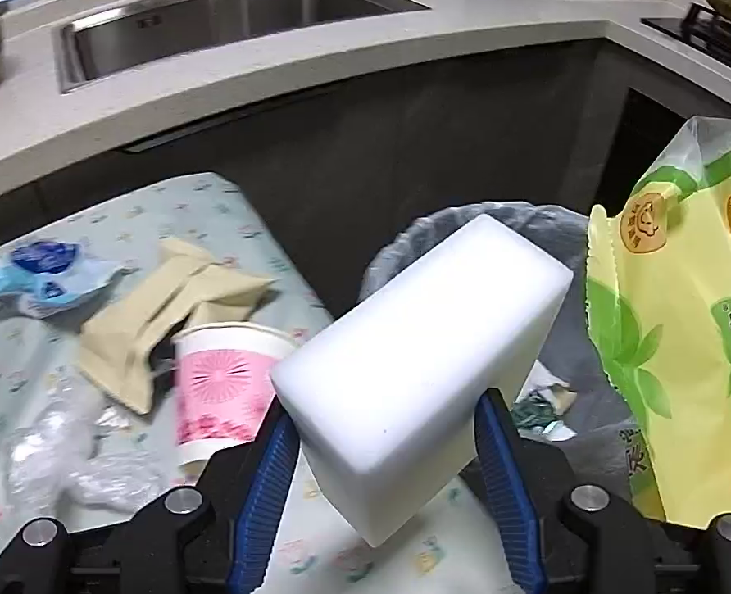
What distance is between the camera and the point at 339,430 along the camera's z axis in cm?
9.9

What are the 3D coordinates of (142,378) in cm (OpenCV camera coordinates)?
(-14.0, 5.2, 29.3)

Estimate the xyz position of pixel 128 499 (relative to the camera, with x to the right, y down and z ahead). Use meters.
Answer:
(-0.141, 0.121, 0.259)

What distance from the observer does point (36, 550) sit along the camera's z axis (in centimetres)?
6.0

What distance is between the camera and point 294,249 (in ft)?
2.532

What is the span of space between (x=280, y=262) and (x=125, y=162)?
257mm

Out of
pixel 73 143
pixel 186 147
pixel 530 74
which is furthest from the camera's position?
pixel 530 74

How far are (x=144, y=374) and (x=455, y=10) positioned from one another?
734 millimetres

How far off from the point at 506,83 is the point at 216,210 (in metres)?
0.591

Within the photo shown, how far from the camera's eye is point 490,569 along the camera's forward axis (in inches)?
9.59

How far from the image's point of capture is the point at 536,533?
0.229 feet

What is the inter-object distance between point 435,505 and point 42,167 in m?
0.489

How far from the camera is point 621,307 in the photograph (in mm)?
140

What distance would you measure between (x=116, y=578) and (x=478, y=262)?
0.103 meters

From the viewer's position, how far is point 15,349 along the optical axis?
333 millimetres

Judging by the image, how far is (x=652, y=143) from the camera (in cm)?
88.4

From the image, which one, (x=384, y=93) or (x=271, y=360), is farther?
(x=384, y=93)

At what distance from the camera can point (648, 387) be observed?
0.135 meters

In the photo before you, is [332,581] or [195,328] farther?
[195,328]

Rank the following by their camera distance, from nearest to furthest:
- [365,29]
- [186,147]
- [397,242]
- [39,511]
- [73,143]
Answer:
1. [39,511]
2. [397,242]
3. [73,143]
4. [186,147]
5. [365,29]

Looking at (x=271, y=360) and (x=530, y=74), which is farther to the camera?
(x=530, y=74)

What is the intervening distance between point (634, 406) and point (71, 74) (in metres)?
0.724

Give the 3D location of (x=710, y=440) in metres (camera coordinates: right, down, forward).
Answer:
(0.108, 0.047, 0.127)
